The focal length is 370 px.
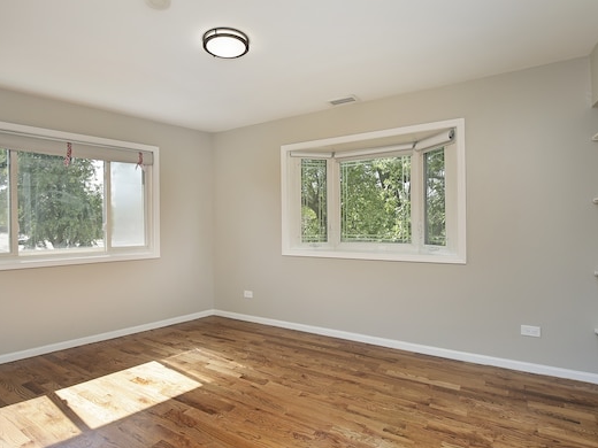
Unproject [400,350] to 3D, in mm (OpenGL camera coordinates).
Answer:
(1025, -1294, -3893)

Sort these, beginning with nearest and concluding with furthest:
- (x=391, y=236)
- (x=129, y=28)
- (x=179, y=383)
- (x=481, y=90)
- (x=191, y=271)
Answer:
(x=129, y=28) → (x=179, y=383) → (x=481, y=90) → (x=391, y=236) → (x=191, y=271)

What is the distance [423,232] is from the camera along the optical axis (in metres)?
4.11

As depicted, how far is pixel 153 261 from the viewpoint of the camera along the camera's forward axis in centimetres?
463

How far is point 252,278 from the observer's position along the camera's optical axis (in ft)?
16.5

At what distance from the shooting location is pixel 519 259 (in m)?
3.40

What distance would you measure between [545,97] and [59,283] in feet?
16.0

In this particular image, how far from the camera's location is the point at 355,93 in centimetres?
388

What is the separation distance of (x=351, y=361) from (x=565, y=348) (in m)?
1.74

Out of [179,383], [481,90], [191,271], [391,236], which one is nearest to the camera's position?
[179,383]

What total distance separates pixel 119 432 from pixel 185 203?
3.22 metres

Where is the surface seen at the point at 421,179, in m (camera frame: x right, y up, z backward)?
(1.30, 0.48, -4.14)

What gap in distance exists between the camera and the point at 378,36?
8.89 feet

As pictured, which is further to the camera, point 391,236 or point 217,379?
point 391,236

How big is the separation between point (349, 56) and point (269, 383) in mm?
2702

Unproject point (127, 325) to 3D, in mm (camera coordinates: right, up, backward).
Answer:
(-2055, -1214, -4325)

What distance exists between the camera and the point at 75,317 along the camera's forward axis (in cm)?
385

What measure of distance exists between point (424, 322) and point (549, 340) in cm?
99

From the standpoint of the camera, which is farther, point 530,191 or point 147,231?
point 147,231

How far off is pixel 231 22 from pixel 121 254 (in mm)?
3042

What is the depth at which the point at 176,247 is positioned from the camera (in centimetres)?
491

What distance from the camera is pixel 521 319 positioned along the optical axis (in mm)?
3382
